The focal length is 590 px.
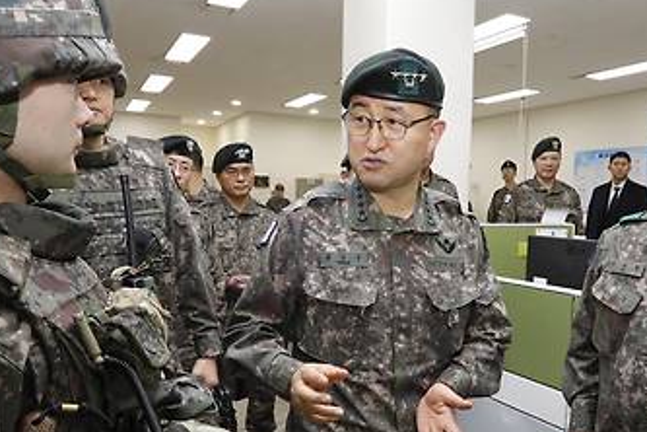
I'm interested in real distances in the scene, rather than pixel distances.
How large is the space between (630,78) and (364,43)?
236 inches

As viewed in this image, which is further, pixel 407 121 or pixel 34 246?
pixel 407 121

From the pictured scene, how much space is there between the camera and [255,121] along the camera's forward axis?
45.5ft

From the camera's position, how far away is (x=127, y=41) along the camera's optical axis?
782 cm

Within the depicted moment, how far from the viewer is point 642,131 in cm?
889

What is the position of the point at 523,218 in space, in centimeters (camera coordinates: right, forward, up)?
(215, 616, -3)

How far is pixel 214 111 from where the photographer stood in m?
13.9

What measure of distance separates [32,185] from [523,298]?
1.90 meters

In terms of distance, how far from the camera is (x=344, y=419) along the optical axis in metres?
1.32

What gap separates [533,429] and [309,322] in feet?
3.84

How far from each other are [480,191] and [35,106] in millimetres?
12316

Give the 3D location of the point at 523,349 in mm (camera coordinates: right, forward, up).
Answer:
(789, 2206, -522)

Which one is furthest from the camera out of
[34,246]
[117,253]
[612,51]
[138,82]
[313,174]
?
[313,174]

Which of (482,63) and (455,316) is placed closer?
(455,316)

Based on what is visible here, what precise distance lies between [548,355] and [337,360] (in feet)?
3.57

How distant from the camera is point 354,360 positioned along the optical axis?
1361 mm

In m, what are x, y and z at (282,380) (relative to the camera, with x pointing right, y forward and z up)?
(-0.08, 1.26, -0.35)

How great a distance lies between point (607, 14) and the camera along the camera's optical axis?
5.62 m

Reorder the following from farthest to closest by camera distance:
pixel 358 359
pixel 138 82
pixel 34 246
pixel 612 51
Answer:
pixel 138 82
pixel 612 51
pixel 358 359
pixel 34 246

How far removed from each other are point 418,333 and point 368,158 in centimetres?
44

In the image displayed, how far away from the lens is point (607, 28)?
6.05 meters

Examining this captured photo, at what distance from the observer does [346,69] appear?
438cm

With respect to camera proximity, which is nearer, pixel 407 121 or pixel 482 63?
pixel 407 121
